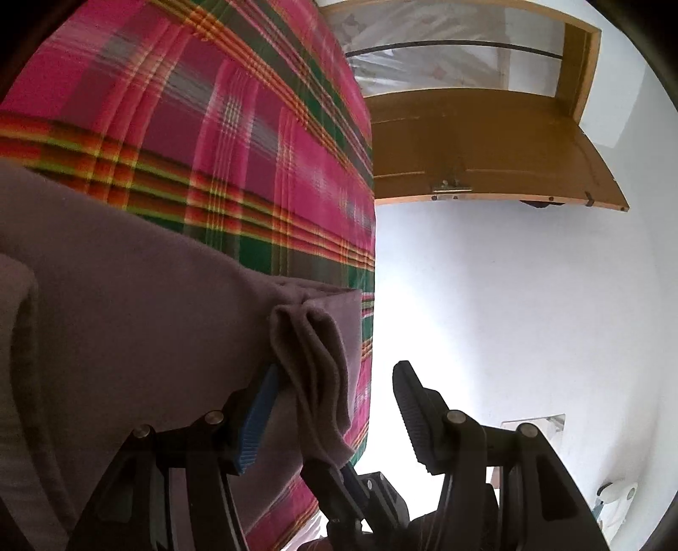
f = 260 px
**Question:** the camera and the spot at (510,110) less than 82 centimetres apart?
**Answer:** No.

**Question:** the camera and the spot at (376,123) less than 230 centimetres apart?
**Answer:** Yes.

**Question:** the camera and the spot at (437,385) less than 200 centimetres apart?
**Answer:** Yes.

